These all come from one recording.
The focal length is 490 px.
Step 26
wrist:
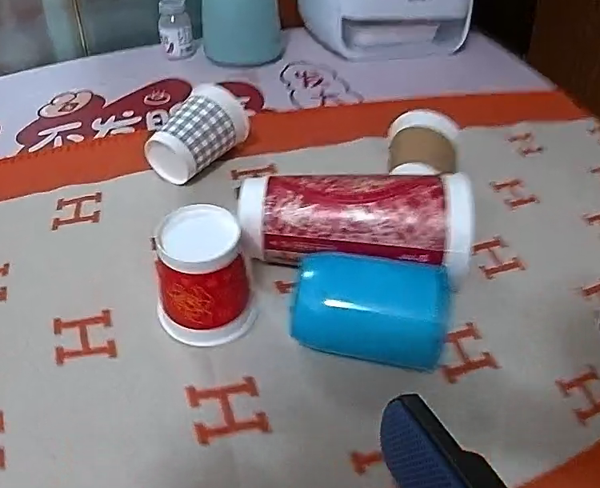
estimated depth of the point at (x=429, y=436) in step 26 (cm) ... 9.8
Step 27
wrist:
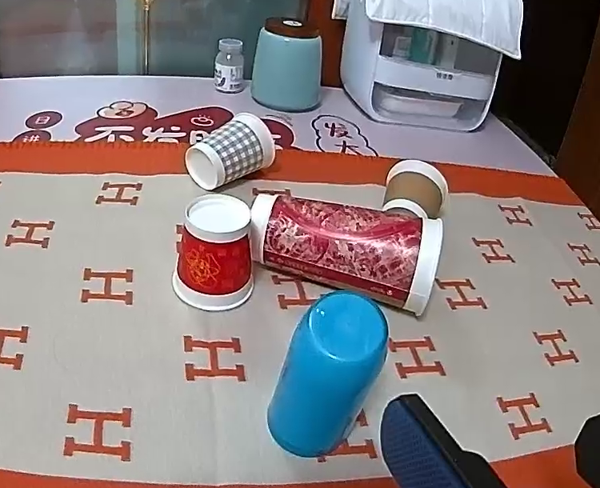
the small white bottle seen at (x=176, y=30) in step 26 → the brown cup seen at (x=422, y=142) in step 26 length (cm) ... 42.1
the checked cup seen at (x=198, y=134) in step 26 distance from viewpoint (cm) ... 43.9
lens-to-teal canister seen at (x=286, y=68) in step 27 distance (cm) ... 73.5
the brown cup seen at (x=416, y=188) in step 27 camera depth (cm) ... 52.8
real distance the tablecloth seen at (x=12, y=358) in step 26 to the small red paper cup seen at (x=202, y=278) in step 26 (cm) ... 16.1
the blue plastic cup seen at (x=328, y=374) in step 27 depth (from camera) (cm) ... 27.5
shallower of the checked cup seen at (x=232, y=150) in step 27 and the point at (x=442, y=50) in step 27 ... checked cup seen at (x=232, y=150) in step 27
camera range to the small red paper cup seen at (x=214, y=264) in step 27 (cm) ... 38.9
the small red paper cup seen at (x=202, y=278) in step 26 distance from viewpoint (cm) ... 29.8
